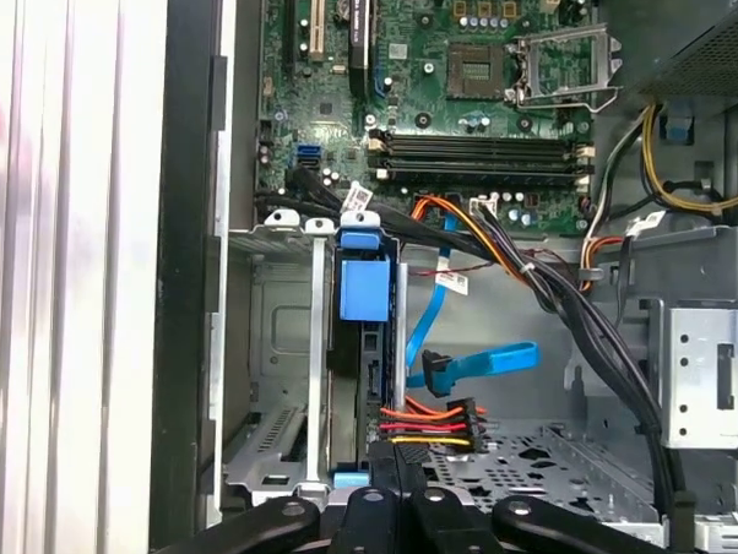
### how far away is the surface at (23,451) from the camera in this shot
36 cm

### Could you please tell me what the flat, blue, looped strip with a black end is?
It is a flat cable with a connector on its end.

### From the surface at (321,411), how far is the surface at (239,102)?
19 cm

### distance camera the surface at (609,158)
35 cm

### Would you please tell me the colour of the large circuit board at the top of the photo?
The circuit board is green.

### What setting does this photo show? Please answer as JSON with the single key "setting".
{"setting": "inside of an open computer case"}

